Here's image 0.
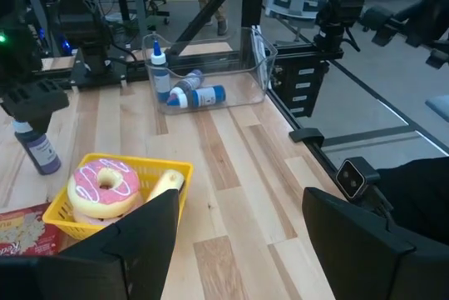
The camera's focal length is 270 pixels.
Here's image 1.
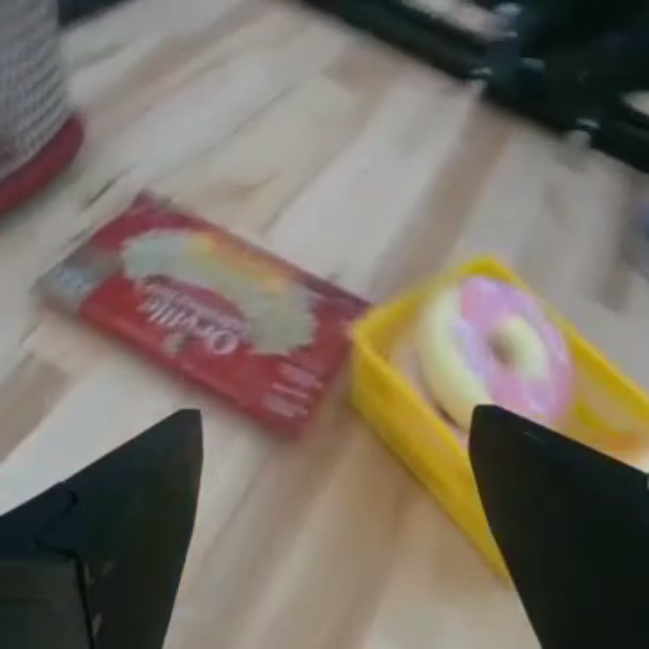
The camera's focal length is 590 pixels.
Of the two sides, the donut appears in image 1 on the right.
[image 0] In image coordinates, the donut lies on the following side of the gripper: left.
